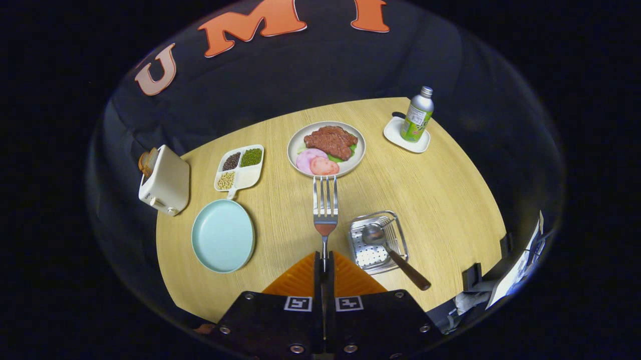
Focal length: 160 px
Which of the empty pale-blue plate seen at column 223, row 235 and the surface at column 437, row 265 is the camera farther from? The empty pale-blue plate seen at column 223, row 235.
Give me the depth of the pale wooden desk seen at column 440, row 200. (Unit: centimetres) ~31.3 centimetres.
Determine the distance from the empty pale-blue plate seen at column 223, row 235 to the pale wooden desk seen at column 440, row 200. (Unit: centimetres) ~52.1 centimetres.
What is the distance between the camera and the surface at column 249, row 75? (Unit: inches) ~15.9 inches.
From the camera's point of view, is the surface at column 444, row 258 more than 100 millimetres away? Yep.
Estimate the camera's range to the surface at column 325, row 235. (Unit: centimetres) ~14.5 centimetres.
